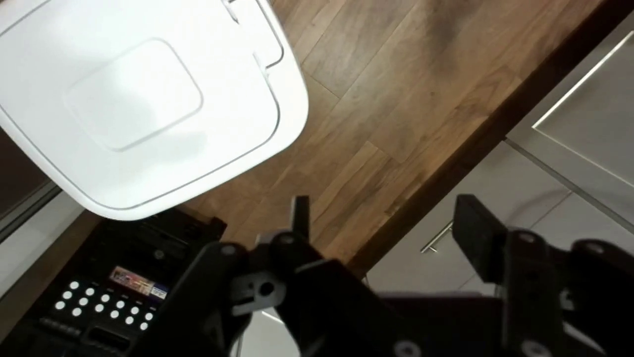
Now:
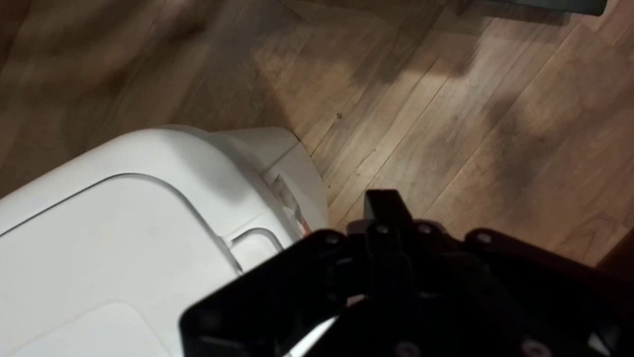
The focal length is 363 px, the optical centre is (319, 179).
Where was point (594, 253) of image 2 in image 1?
[495, 100]
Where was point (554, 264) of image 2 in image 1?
on the gripper
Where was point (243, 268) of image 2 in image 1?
[238, 19]
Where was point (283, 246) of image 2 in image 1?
[263, 6]
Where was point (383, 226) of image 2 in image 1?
on the gripper
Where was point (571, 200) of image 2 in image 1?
[483, 55]
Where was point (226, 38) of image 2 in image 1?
out of view
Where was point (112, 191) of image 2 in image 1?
out of view
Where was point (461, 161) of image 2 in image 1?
[400, 16]
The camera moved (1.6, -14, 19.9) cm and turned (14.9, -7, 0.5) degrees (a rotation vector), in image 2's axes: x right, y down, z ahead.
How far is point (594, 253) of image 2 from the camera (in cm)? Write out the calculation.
Match in image 1: (495, 100)
Lens distortion: small
Corrected for the turn = (495, 100) rotated by (-14.9, 7, -0.5) degrees = (548, 192)
Disparity in y = 192 - 253 = -61 px
Pixels from centre = 192 - 179 = 13 px
Depth = (focal length * move down - pixels from centre * move ahead) / disparity = (363 * (-14) - 13 * 19.9) / (-61) = (-5082 - 258.7) / (-61) = -5340.7 / (-61) = 87.6 cm
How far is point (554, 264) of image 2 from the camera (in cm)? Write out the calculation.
Match in image 1: it moves with the camera, so can't triangulate
Estimated depth ~ 10.6 cm
